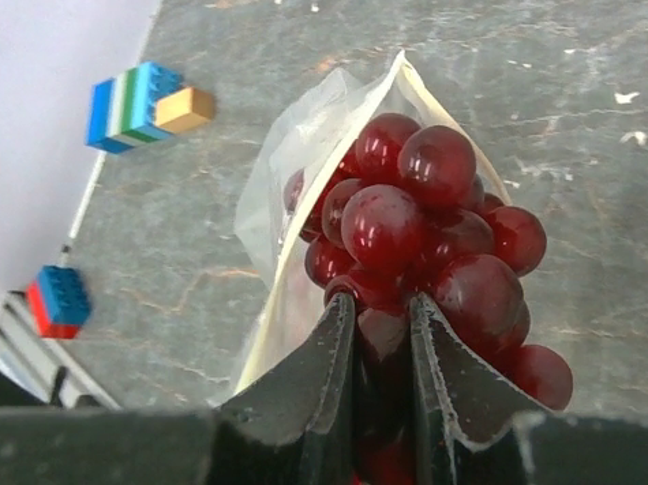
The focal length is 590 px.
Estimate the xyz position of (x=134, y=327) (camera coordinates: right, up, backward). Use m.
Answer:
(-0.168, -0.077, -0.552)

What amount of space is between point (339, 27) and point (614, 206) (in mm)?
258

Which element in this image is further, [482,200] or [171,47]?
[171,47]

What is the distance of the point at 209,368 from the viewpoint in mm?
477

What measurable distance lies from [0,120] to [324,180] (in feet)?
1.953

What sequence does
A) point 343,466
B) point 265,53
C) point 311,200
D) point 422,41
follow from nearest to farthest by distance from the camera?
point 343,466 → point 311,200 → point 422,41 → point 265,53

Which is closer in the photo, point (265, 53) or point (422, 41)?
point (422, 41)

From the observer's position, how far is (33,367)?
2.140ft

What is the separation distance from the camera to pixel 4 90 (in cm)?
63.8

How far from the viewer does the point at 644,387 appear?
0.272 m

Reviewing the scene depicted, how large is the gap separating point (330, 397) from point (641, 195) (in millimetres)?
265

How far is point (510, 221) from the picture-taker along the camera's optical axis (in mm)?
145

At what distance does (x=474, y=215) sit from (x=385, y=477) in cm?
6.5

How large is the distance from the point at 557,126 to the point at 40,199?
58.4 cm

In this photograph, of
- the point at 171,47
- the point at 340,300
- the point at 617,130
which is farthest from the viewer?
the point at 171,47

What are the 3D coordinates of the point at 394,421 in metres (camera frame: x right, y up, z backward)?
(0.014, -0.035, -0.114)

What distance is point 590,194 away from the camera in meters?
0.306

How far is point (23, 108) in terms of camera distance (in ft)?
2.149

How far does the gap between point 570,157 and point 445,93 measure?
0.326 feet

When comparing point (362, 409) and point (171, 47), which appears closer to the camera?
point (362, 409)

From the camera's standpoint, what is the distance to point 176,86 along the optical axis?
572 mm

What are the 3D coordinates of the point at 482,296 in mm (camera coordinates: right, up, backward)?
(35, -12, -128)

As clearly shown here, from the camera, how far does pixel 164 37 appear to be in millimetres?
613
